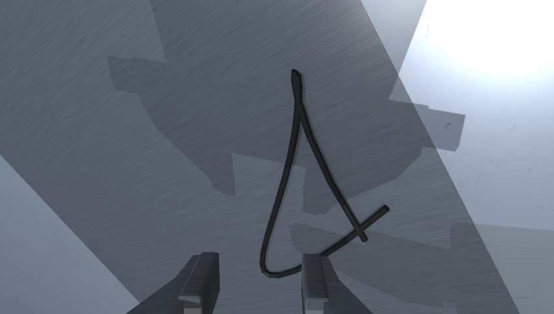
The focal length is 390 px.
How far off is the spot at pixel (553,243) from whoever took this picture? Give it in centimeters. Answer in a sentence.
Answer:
From where the picture was taken, the spot at pixel (553,243) is about 16.0 cm away.
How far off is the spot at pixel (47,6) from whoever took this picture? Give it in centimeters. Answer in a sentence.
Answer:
From where the picture was taken, the spot at pixel (47,6) is about 18.4 cm away.
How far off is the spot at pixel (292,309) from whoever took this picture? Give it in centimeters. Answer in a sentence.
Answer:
From where the picture was taken, the spot at pixel (292,309) is about 24.6 cm away.
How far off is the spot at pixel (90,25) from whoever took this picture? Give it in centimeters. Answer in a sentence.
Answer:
From where the picture was taken, the spot at pixel (90,25) is about 18.2 cm away.
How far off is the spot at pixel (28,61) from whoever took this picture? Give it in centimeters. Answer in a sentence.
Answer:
From where the picture was taken, the spot at pixel (28,61) is about 20.8 cm away.
